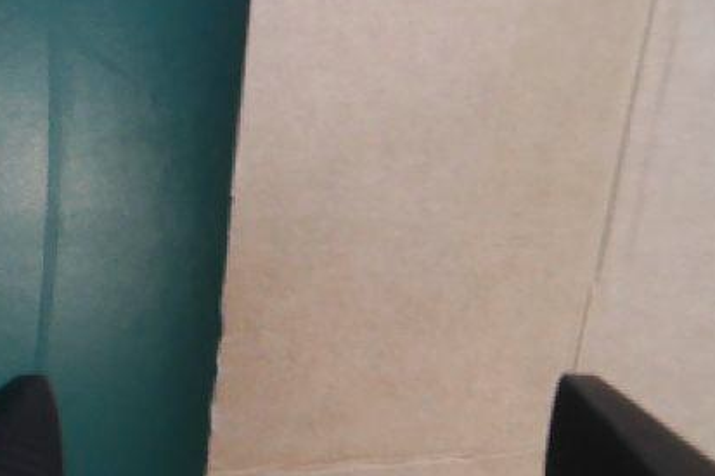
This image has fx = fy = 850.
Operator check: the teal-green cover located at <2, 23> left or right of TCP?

Going by the photo, left.

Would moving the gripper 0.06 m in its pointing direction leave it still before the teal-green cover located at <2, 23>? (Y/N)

Y

